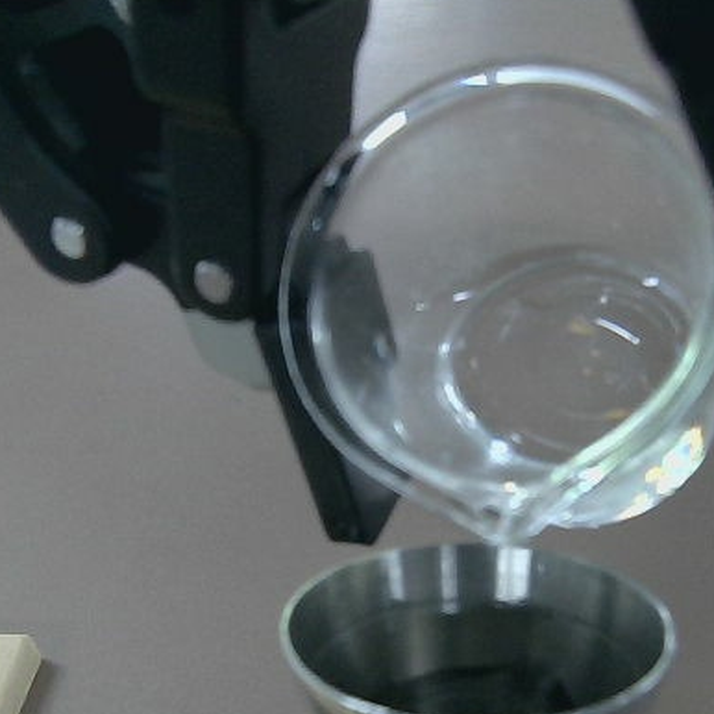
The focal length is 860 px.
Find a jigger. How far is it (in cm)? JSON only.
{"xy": [478, 679], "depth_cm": 12.2}
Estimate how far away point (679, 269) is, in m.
0.101
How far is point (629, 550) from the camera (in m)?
0.372
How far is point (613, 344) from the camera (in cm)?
11.0
